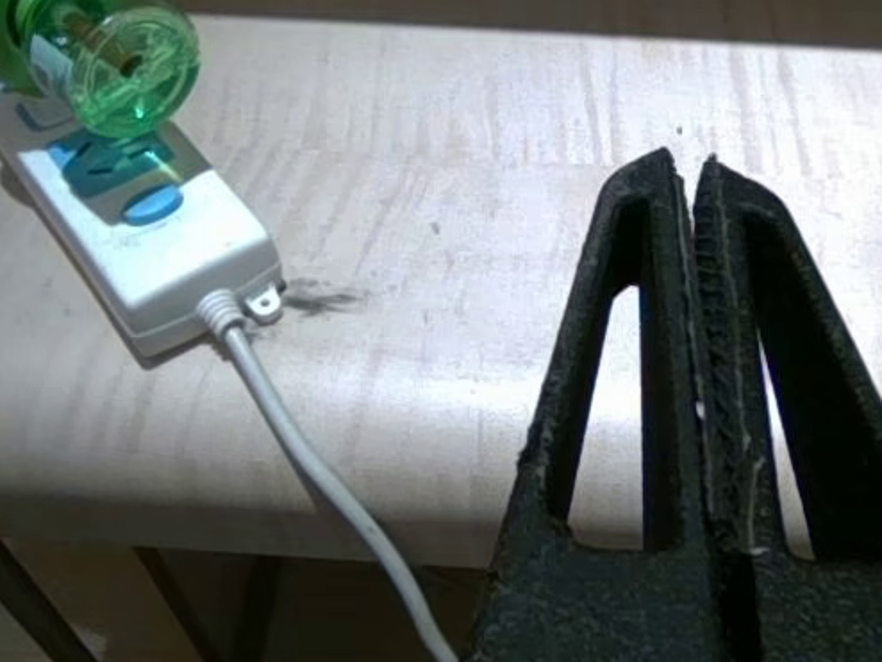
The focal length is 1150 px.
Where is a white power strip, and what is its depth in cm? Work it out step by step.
Location: (159, 231)
Edges: (51, 224), (181, 134)
Span in the image = √((181 - 51)² + (224 - 134)²) = 158 px
Real span ≈ 5.3 cm
Distance = focal length × real span / span in the image = 1150 × 5.3 / 158 = 38.6 cm
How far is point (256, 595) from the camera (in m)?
1.041
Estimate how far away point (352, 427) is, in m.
0.361
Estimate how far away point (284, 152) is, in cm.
43.2
